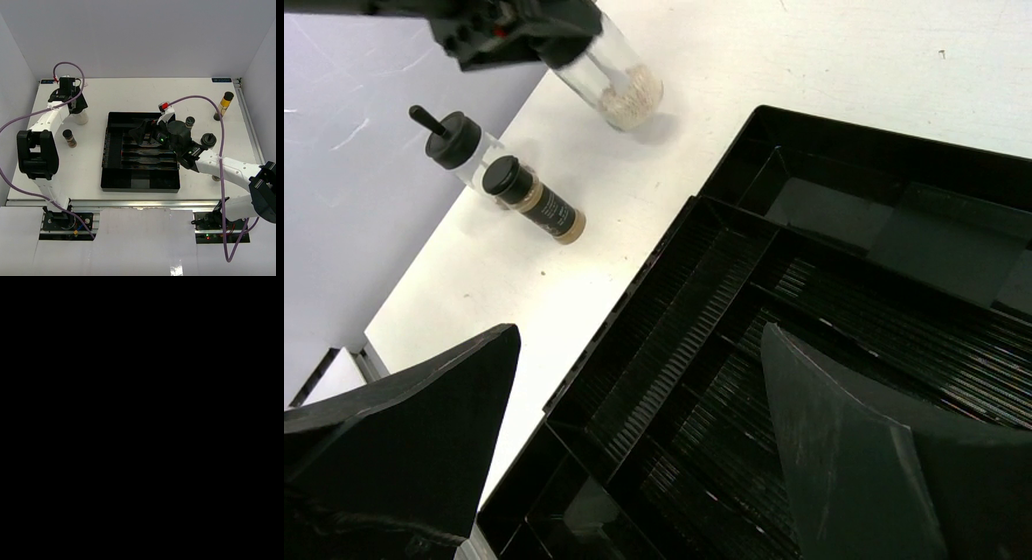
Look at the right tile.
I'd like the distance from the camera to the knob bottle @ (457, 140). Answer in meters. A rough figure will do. approximately 0.48 m
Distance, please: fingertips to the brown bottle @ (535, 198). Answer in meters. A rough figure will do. approximately 0.32 m
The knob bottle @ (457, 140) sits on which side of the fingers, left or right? left
